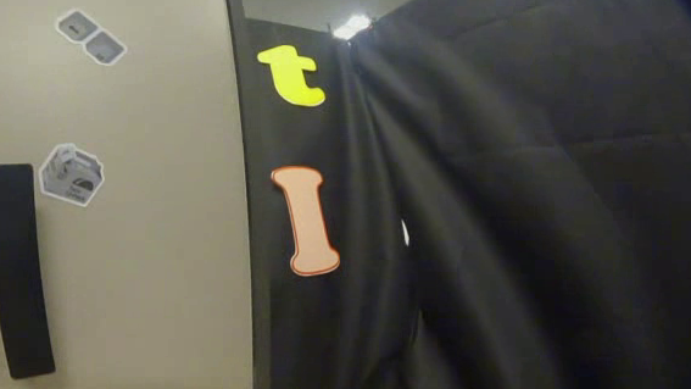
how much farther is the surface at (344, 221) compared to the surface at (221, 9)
73.8 centimeters
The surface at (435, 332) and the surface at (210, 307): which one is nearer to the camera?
The surface at (210, 307)
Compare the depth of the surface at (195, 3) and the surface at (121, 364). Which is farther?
The surface at (195, 3)
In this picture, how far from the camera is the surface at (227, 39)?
35.9 centimeters
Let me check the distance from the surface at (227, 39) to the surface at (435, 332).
96.5 centimeters
